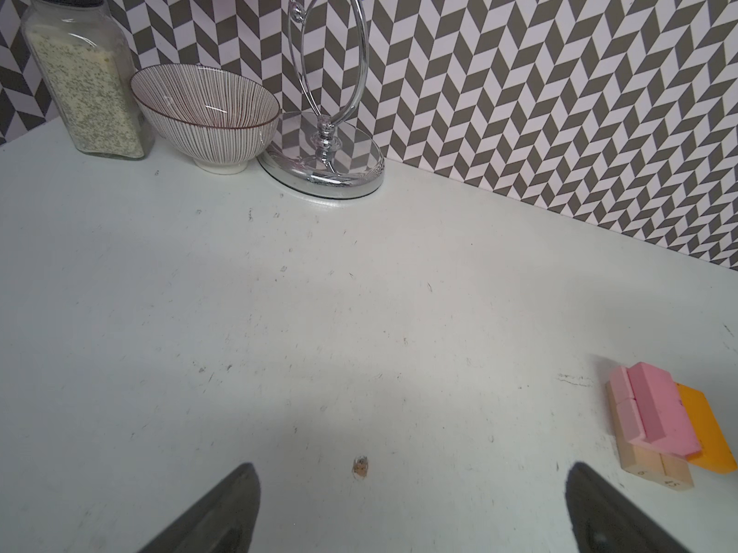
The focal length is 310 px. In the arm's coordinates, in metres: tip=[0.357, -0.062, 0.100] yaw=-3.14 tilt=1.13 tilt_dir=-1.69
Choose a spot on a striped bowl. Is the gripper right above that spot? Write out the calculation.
Striped bowl: pixel (207, 114)
Going straight down, the gripper lands at: (363, 508)
Offset right in the picture ≈ -0.172 m
Offset up in the picture ≈ 0.295 m
Picture right, in the arm's axes = (cos(yaw), sin(yaw)) = (cos(-3.14), sin(-3.14)) = (-1.000, -0.002)
Picture up, in the arm's axes = (-sin(yaw), cos(yaw)) = (0.002, -1.000)
Move = offset right · picture right + offset up · picture up = -0.172 · (-1.000, -0.002) + 0.295 · (0.002, -1.000) = (0.173, -0.295) m
Target = tip + move = (0.357, -0.062) + (0.173, -0.295) = (0.530, -0.357) m
Length of the move = √(0.173² + (-0.295)²) = 0.342 m
Lined up (within 0.02 m)? 0.342 ≥ 0.02, so no
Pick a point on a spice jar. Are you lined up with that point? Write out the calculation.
Spice jar: pixel (83, 81)
Going straight down, the gripper lands at: (363, 508)
Offset right in the picture ≈ -0.237 m
Offset up in the picture ≈ 0.252 m
Picture right, in the arm's axes = (cos(yaw), sin(yaw)) = (cos(-3.14), sin(-3.14)) = (-1.000, -0.002)
Picture up, in the arm's axes = (-sin(yaw), cos(yaw)) = (0.002, -1.000)
Move = offset right · picture right + offset up · picture up = -0.237 · (-1.000, -0.002) + 0.252 · (0.002, -1.000) = (0.238, -0.252) m
Target = tip + move = (0.357, -0.062) + (0.238, -0.252) = (0.595, -0.314) m
Length of the move = √(0.238² + (-0.252)²) = 0.347 m
Lined up (within 0.02 m)? 0.347 ≥ 0.02, so no
